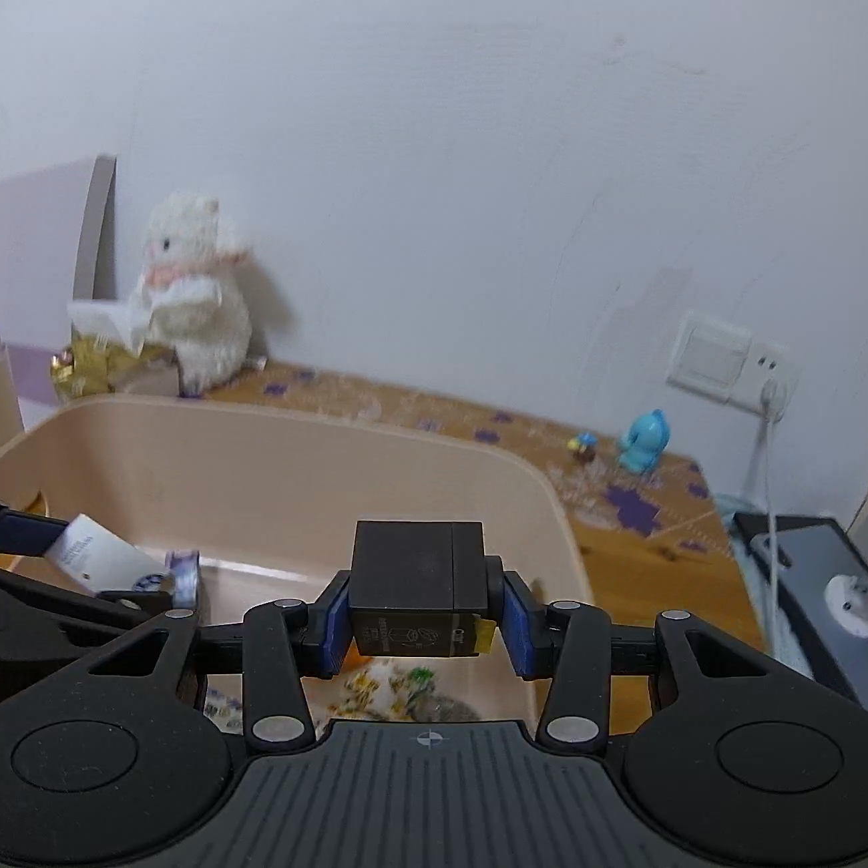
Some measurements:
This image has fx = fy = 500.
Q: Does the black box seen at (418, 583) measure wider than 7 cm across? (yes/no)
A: no
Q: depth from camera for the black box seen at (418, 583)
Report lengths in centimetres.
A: 12.7 cm
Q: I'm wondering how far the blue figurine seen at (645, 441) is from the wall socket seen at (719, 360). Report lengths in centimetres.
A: 14.8 cm
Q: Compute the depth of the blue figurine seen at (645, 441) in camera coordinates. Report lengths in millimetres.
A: 501 mm
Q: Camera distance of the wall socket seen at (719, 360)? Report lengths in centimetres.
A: 50.9 cm
